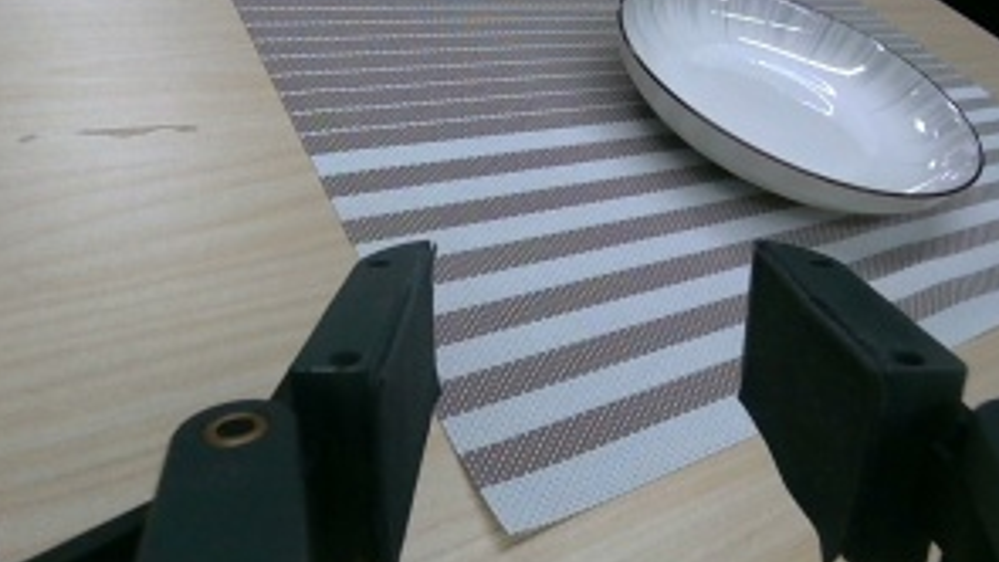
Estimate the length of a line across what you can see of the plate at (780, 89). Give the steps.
Physical size ≈ 17.2 cm
Edges: (622, 14), (967, 187)
Size in pixels = √((967 − 622)² + (187 − 14)²) = 386 px
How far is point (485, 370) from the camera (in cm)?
21.4
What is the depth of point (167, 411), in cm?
18.0
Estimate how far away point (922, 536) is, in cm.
7.5
